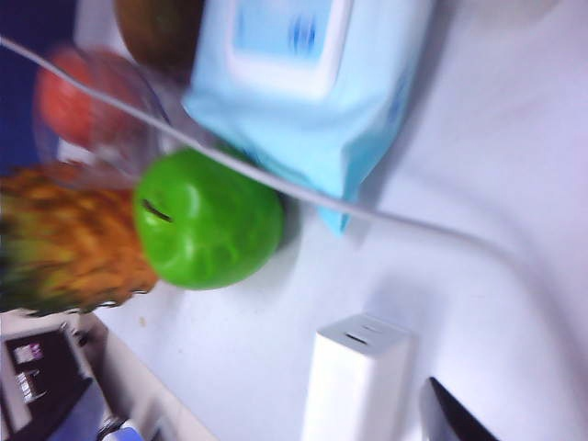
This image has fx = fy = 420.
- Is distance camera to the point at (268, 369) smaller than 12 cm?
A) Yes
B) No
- B
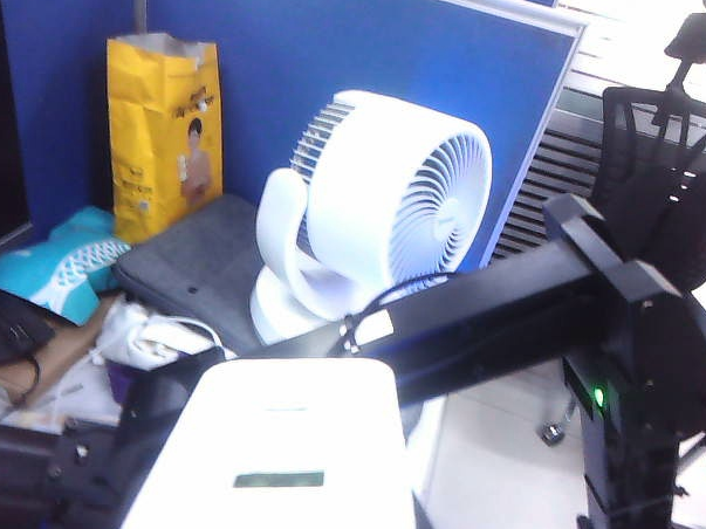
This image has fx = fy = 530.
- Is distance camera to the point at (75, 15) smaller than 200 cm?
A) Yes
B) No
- A
